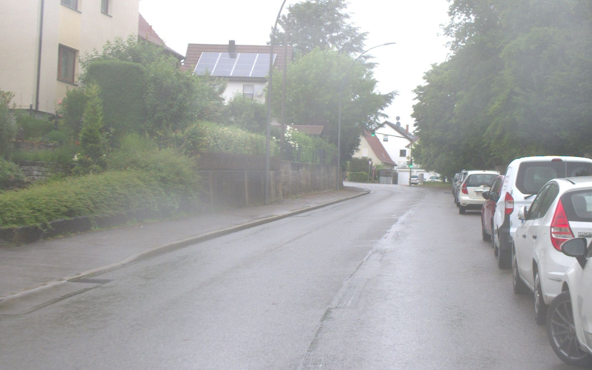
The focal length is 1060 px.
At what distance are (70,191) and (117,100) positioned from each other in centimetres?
1099

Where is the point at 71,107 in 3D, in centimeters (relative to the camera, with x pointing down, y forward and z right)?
(-250, 3426, -725)

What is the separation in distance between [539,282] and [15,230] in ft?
32.6

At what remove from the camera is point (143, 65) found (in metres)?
31.6

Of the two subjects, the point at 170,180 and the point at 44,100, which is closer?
the point at 170,180

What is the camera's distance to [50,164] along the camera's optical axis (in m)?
27.8

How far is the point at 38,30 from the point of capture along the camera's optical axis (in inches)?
1509

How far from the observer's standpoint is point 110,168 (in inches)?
1016

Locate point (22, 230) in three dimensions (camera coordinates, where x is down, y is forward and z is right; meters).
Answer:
(0.76, 17.85, -4.59)

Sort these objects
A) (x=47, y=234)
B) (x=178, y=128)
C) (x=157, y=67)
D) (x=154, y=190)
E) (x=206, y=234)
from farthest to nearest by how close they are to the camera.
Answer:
(x=157, y=67) → (x=178, y=128) → (x=154, y=190) → (x=206, y=234) → (x=47, y=234)

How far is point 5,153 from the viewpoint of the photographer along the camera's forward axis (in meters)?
24.4

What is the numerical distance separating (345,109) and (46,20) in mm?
38828

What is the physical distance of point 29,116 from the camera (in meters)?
32.5

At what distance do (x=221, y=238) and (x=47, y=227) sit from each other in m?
5.25

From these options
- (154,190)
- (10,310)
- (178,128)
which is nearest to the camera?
(10,310)

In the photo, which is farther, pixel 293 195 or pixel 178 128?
pixel 293 195

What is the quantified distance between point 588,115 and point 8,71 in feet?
72.5

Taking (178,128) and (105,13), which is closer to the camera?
(178,128)

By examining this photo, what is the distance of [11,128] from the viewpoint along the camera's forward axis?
26.6 meters

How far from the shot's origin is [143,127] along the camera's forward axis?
31424mm

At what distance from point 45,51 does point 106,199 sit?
57.2 feet

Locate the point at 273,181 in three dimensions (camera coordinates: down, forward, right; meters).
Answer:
(-0.15, 42.59, -0.91)

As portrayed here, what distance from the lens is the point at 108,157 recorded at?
2561 cm
